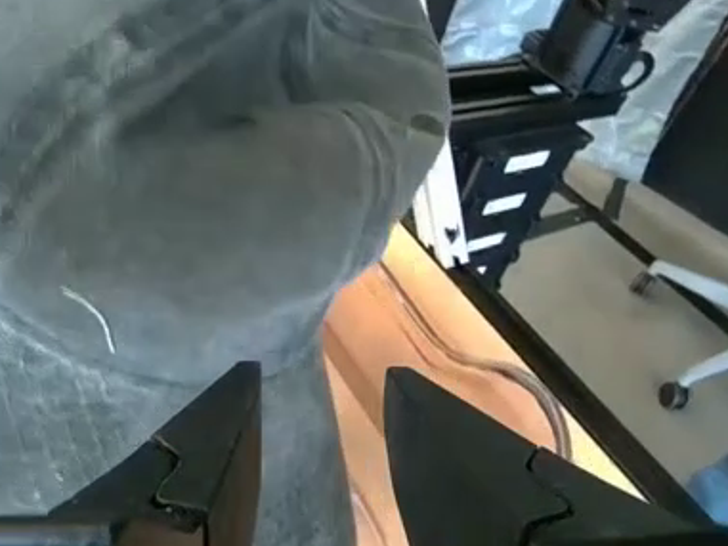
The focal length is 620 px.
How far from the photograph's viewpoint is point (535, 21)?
224.5 cm

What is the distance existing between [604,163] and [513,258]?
5.821 ft

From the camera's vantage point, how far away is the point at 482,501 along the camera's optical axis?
72mm

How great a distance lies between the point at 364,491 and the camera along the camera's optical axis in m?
0.253

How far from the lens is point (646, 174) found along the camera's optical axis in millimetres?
2143

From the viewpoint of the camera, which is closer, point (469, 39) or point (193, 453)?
point (193, 453)

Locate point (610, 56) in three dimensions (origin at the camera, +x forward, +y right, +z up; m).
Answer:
(0.517, 0.191, 0.170)

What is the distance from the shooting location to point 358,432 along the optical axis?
273 mm

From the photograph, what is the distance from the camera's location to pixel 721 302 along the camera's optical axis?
1796mm

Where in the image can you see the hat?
(125,228)

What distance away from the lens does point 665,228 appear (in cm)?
215.6

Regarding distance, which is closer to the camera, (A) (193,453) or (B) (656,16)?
(A) (193,453)

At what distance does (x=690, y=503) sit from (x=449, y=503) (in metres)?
0.259

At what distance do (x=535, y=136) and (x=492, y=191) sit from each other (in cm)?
5.3

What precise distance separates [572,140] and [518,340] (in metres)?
0.255

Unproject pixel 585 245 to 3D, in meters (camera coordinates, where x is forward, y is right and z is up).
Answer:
(1.987, 0.664, 0.083)

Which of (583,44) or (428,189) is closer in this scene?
(428,189)

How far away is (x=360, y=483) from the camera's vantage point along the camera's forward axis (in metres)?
0.255
